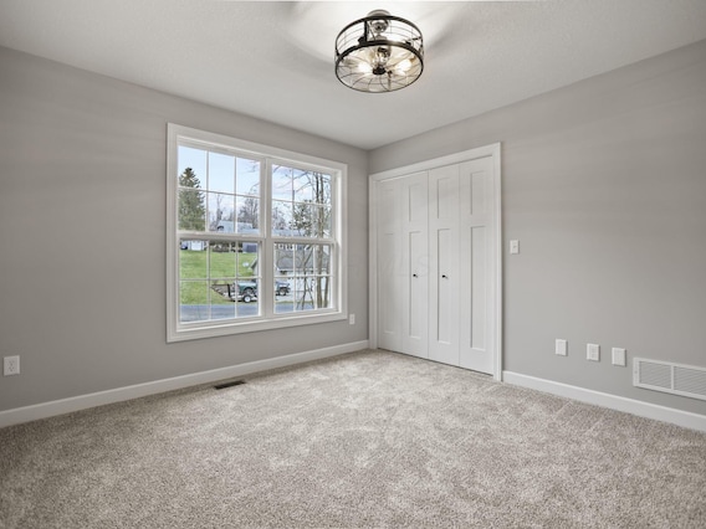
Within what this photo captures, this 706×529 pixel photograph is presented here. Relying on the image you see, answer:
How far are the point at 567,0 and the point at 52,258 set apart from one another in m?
3.56

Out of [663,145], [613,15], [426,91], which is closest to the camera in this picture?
[613,15]

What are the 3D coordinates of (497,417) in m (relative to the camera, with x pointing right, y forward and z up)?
(0.99, 2.62, -1.05)

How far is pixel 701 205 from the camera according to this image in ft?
7.98

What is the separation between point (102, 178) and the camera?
111 inches

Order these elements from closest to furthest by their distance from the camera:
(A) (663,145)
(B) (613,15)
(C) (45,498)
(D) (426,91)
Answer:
(C) (45,498)
(B) (613,15)
(A) (663,145)
(D) (426,91)

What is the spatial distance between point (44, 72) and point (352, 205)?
9.63ft

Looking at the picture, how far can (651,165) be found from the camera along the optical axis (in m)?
2.61

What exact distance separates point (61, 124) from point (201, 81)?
1016 mm

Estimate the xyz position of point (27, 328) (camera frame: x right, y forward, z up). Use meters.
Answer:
(-2.17, 2.55, -0.43)

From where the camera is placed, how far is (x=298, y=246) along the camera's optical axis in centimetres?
418

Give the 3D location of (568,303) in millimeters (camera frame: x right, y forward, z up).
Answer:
(1713, 3030, -311)

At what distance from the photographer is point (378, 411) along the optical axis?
2.72m

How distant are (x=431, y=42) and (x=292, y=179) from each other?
2.09 metres

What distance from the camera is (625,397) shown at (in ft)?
8.95

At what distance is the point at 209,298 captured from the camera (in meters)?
3.47

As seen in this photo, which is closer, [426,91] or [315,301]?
[426,91]

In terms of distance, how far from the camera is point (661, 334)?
2579 millimetres

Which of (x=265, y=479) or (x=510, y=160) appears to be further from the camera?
(x=510, y=160)

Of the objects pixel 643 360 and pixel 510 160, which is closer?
pixel 643 360

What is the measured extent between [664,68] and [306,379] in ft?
11.7

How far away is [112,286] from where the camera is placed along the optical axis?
2.87 metres

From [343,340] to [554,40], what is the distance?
3391 millimetres
